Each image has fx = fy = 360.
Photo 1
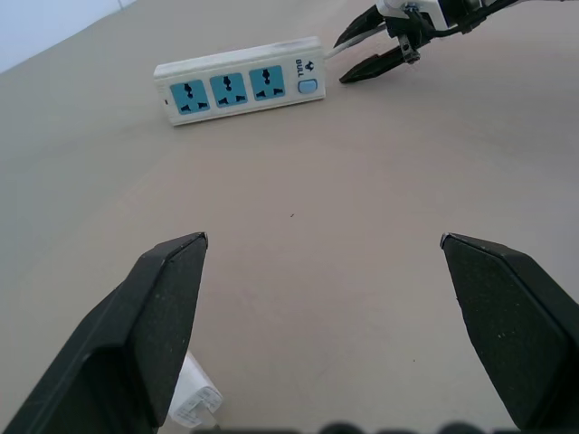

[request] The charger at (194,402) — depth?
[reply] Around 187 millimeters
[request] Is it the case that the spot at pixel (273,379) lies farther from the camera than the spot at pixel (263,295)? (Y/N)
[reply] N
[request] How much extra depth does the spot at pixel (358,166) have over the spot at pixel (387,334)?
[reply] Around 94 millimeters
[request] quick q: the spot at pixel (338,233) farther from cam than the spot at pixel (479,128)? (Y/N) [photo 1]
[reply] N
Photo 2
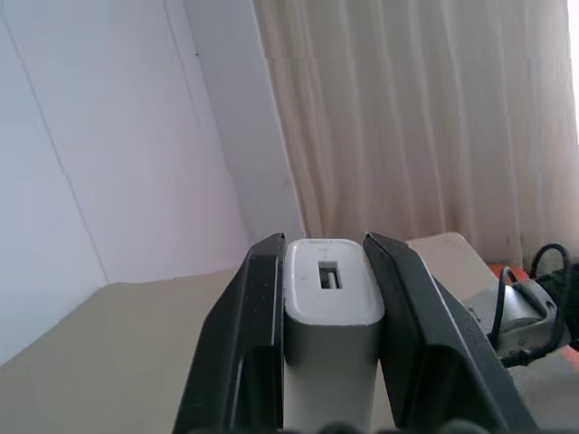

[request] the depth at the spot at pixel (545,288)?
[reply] Around 306 millimeters
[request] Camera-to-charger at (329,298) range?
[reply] Around 75 millimeters
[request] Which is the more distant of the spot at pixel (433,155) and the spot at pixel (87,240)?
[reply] The spot at pixel (433,155)
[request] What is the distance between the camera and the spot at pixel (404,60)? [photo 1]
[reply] Around 360 millimeters
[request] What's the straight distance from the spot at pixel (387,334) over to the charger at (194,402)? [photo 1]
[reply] Around 119 millimeters
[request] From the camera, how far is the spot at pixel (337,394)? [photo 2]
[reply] Around 79 millimeters
